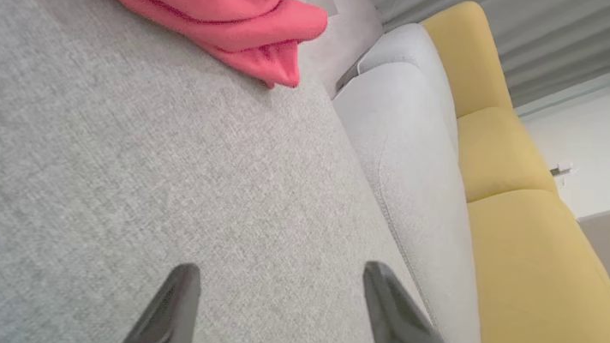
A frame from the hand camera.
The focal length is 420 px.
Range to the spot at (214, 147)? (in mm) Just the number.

186

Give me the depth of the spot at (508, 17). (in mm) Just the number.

3430

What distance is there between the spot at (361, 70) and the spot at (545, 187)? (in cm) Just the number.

84.4

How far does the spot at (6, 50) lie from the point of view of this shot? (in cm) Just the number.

12.0

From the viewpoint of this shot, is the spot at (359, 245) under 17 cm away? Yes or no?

No

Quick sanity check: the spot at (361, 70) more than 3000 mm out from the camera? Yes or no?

No

